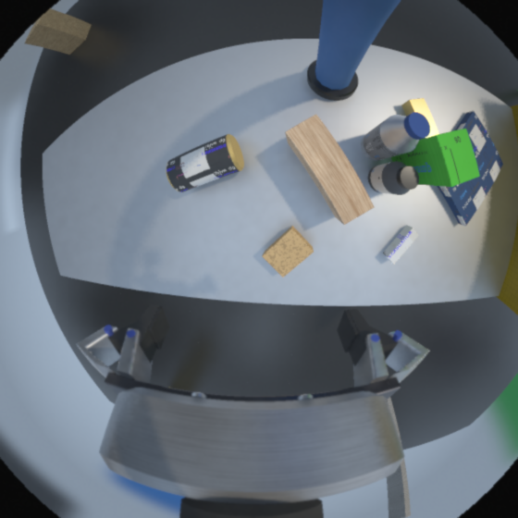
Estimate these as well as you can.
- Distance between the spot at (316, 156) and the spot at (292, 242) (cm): 14.4 centimeters
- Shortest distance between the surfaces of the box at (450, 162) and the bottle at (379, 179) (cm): 1.2 centimeters
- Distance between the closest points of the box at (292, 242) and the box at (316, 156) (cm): 6.6 centimeters
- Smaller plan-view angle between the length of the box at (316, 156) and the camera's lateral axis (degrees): 56°
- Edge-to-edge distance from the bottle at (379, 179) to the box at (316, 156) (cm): 3.3 centimeters
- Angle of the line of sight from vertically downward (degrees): 23°
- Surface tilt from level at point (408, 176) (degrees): 0°
